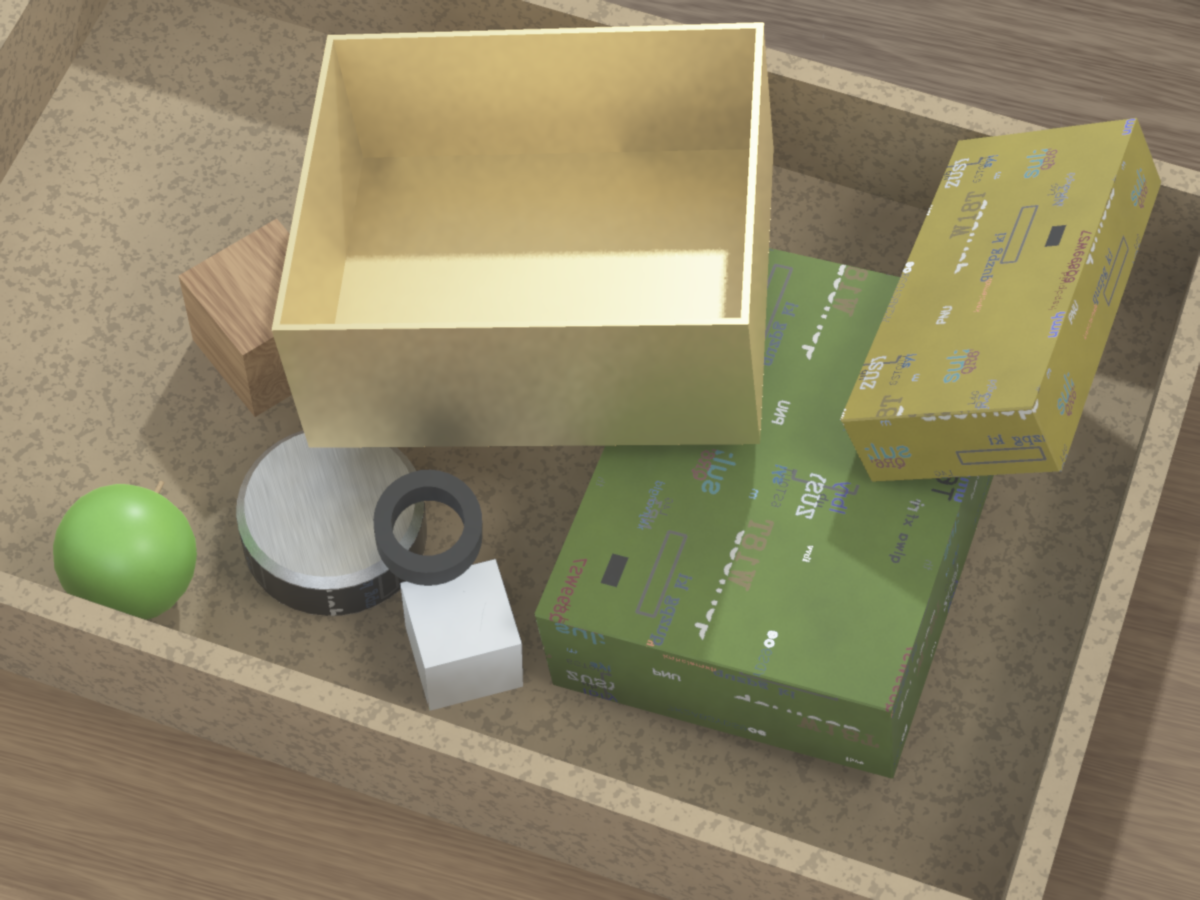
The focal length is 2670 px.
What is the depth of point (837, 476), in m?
1.167
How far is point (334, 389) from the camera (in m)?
1.152
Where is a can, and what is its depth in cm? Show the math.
Position in the image: (323, 525)
Edges: (314, 614), (329, 448)
Span in pixels = √((329 − 314)² + (614 − 448)²) = 167 px
Real span ≈ 7.7 cm
Depth = focal length × real span ÷ span in pixels = 2670 × 7.7 ÷ 167 = 123.1 cm
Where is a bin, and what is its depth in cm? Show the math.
Position in the image: (532, 232)
Edges: (520, 30), (524, 445)
Span in pixels = √((524 − 520)² + (445 − 30)²) = 415 px
Real span ≈ 19.5 cm
Depth = focal length × real span ÷ span in pixels = 2670 × 19.5 ÷ 415 = 125.5 cm
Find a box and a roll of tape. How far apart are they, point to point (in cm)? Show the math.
Box: pixel (769, 555), depth ≈ 114.9 cm
Roll of tape: pixel (416, 493), depth ≈ 117.8 cm
Gap across the image ≈ 15.6 cm
Depth gap = 117.8 − 114.9 = 2.9 cm
Total distance = √(gap across the image² + depth gap²) = √(15.6² + 2.9²) = 15.9 cm
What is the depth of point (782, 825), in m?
1.166
